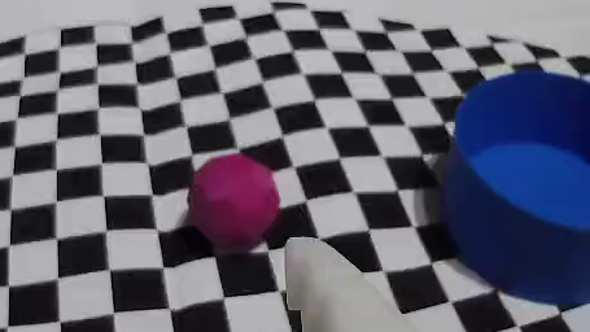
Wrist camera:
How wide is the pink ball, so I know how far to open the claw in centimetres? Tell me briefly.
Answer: Just about 3.2cm.
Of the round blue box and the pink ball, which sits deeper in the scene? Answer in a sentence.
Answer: The round blue box, it's more distant.
